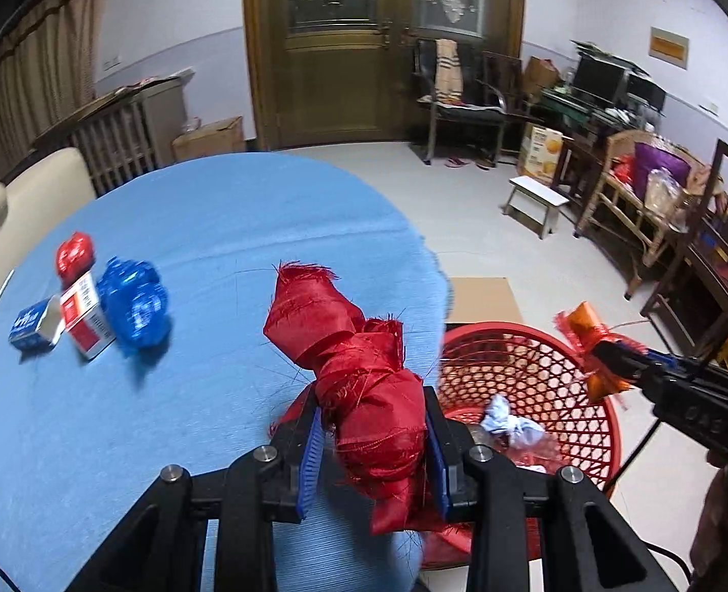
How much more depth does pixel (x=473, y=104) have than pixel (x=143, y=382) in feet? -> roughly 6.2 ft
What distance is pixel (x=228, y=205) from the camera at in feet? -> roughly 1.3 ft
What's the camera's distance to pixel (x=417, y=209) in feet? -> roughly 5.2 ft
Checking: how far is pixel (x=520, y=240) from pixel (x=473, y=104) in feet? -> roughly 4.8 ft
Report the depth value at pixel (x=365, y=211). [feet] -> roughly 1.2 ft
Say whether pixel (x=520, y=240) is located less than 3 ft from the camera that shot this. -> nope
